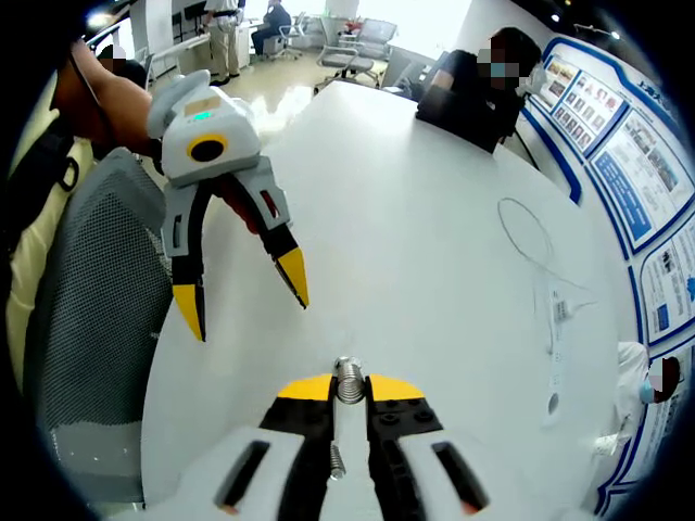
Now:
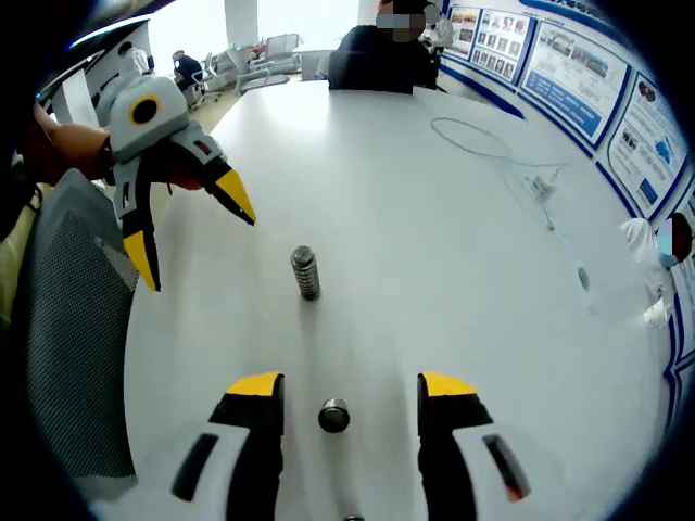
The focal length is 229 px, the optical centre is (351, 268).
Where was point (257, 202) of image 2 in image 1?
[312, 252]
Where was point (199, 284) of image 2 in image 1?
[239, 319]
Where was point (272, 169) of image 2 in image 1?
[335, 214]
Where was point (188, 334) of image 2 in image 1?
[221, 360]
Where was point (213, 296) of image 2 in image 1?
[251, 337]
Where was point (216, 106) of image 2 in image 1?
[294, 65]
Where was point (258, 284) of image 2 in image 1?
[295, 343]
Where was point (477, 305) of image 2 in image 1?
[453, 410]
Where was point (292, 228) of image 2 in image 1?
[338, 298]
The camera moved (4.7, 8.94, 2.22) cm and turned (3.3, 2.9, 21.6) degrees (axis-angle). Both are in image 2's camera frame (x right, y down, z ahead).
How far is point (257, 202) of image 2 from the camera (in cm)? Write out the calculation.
In image 1: (312, 252)
Lens distortion: too large to triangulate
Estimated depth ≈ 23.3 cm
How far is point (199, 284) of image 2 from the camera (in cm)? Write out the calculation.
In image 1: (239, 319)
Lens distortion: too large to triangulate
Estimated depth ≈ 18.0 cm
